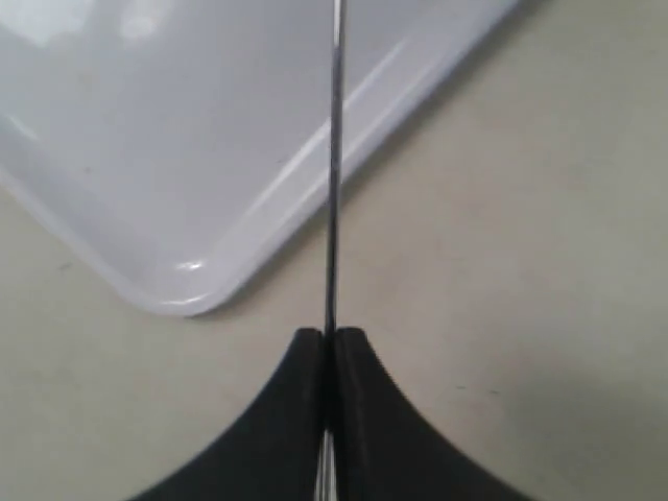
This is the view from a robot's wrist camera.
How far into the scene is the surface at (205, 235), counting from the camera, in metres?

0.20m

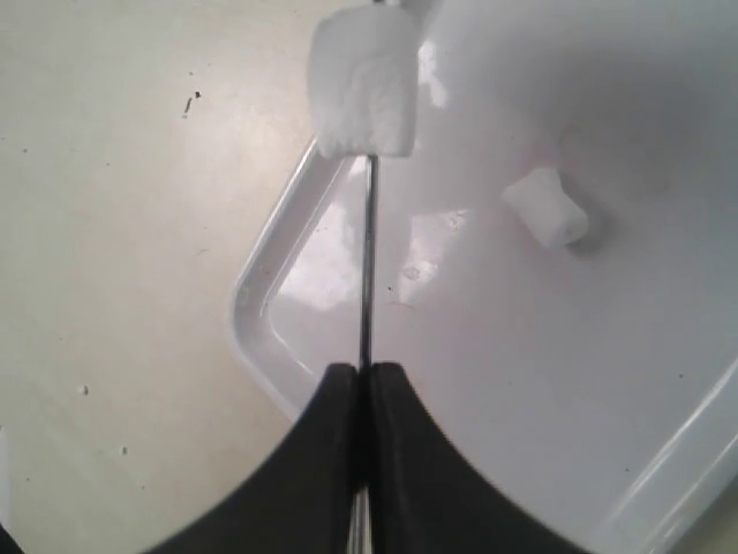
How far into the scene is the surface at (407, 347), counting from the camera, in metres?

0.24m

